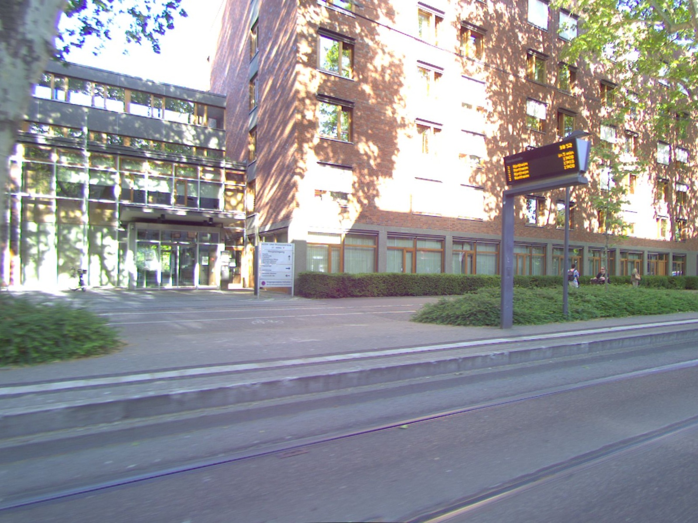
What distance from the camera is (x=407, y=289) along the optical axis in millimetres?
20445

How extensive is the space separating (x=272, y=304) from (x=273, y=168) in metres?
9.15

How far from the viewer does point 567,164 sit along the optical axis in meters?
7.73

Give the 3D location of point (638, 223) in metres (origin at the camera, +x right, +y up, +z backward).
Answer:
(23.58, 3.00, -34.43)

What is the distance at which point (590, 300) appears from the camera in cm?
1173

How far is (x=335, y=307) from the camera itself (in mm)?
14336

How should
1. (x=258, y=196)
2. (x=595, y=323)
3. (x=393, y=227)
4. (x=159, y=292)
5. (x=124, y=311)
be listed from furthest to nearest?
(x=258, y=196)
(x=393, y=227)
(x=159, y=292)
(x=124, y=311)
(x=595, y=323)

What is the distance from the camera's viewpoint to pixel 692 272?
1388 inches

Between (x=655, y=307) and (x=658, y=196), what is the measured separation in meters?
29.5

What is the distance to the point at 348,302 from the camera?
16.3m

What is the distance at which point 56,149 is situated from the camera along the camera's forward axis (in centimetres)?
2205

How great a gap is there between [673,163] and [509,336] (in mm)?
40748

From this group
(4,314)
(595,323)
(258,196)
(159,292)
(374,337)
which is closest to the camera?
(4,314)

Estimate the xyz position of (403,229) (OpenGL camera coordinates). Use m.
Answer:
(2.90, 1.66, -22.73)

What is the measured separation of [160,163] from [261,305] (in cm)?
1427

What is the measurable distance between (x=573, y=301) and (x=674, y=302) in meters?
4.68

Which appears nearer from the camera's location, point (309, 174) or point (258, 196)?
point (309, 174)

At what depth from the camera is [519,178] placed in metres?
8.71

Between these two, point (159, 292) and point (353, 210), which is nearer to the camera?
point (159, 292)

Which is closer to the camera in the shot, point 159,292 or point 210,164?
point 159,292

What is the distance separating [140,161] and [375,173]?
515 inches

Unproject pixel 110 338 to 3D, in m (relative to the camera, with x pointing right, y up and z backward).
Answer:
(-3.83, -1.20, -6.99)

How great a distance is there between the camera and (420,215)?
23.3 meters
